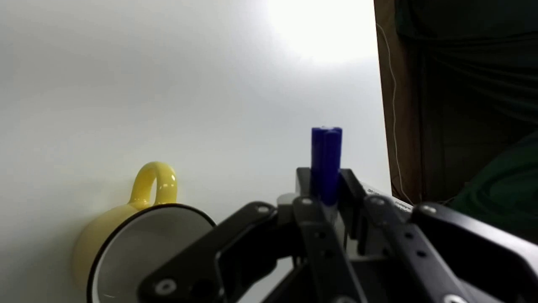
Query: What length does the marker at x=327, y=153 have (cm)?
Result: 3.7 cm
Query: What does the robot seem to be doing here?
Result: Holding an object near a mug, perhaps to put it in
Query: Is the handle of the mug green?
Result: No, the handle is yellow.
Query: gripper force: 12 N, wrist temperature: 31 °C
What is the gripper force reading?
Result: 12 N
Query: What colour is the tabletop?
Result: White
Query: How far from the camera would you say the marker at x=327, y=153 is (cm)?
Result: 14.5 cm
